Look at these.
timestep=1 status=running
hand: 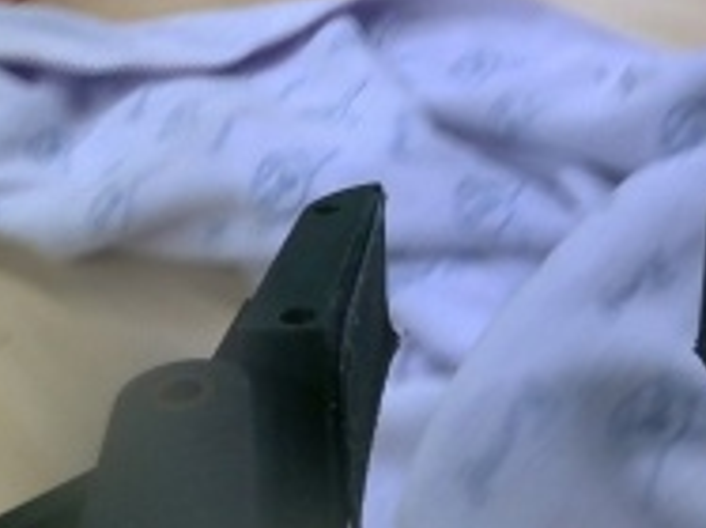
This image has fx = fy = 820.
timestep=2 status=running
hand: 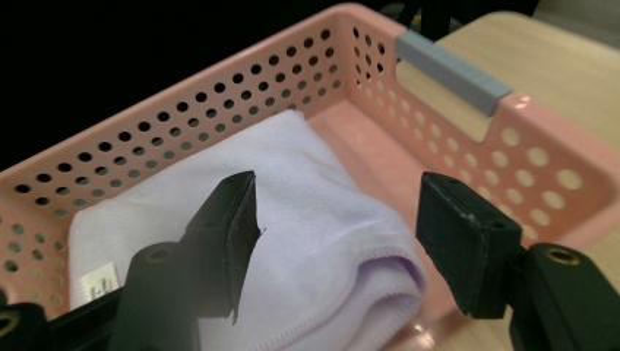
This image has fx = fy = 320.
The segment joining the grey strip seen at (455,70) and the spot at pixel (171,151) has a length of 207 mm.
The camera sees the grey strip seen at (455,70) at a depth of 173 mm.
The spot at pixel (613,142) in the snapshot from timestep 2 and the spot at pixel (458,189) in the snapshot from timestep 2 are 210 mm apart.
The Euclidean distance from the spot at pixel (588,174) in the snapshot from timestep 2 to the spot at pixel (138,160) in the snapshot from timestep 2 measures 268 mm.
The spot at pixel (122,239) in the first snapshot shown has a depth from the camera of 278 mm.
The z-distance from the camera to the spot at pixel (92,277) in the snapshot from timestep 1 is 301 mm.
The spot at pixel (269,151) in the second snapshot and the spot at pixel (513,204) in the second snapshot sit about 152 mm from each other.
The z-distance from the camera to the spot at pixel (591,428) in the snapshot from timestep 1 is 178 mm.
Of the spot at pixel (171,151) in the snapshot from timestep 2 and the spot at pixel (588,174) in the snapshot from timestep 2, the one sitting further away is the spot at pixel (171,151) in the snapshot from timestep 2.
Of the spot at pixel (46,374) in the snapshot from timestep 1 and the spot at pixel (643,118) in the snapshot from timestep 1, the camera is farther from the spot at pixel (46,374) in the snapshot from timestep 1.
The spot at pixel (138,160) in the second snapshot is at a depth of 241 mm.
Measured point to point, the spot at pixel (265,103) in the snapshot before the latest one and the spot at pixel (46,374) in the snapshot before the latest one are 113 mm apart.
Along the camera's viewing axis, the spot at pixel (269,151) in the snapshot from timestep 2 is 225 mm out.
